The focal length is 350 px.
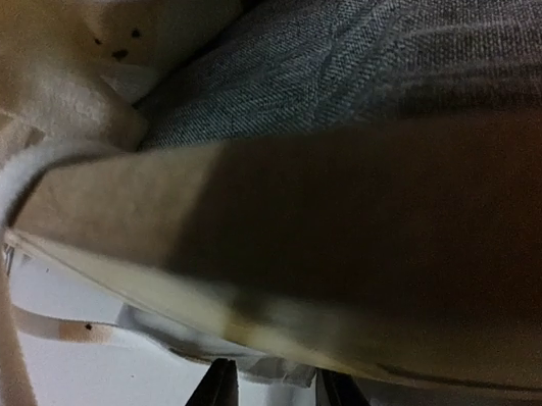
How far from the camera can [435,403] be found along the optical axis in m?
0.083

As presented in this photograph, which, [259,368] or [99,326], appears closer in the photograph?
[259,368]

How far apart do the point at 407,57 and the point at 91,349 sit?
200 mm

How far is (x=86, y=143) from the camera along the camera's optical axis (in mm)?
87

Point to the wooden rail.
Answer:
(370,255)

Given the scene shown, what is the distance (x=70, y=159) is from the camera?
8.5 cm

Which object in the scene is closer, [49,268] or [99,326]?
[99,326]

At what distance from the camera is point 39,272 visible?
0.254 m

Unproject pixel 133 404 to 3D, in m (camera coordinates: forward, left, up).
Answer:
(0.135, 0.064, -0.093)

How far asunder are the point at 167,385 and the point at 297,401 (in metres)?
0.063

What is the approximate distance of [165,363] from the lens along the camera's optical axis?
14.0cm

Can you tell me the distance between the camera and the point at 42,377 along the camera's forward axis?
17.8 cm

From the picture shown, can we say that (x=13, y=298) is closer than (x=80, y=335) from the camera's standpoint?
No

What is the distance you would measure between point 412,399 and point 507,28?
0.097m

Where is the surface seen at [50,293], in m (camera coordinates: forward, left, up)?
(0.225, 0.167, -0.069)

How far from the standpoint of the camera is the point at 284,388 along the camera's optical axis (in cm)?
10.6

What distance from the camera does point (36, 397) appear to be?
0.172 metres
